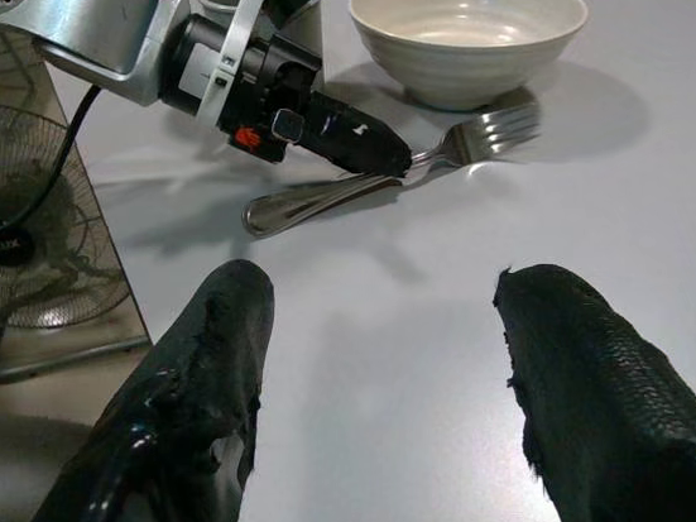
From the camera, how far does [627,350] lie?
66mm

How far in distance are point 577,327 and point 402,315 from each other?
0.545 feet

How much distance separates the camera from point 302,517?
0.178m

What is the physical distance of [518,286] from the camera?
0.092m

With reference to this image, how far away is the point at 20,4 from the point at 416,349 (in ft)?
0.708

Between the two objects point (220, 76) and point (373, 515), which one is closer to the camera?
point (373, 515)

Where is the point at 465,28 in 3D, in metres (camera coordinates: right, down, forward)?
(0.092, -0.182, 0.392)

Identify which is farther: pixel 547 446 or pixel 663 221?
pixel 663 221

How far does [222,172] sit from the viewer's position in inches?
12.72

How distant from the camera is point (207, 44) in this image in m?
0.232

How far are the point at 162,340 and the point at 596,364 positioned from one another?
0.192 feet

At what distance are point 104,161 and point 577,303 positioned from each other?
1.100 feet

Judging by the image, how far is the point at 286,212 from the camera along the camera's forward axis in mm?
282

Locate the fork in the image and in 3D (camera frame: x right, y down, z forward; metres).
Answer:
(476, 138), at (0.083, -0.079, 0.325)

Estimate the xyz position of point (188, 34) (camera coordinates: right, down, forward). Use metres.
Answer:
(-0.073, -0.104, 0.232)

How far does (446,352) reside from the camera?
0.223 meters

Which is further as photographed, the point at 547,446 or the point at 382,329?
the point at 382,329

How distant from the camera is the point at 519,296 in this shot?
90 millimetres
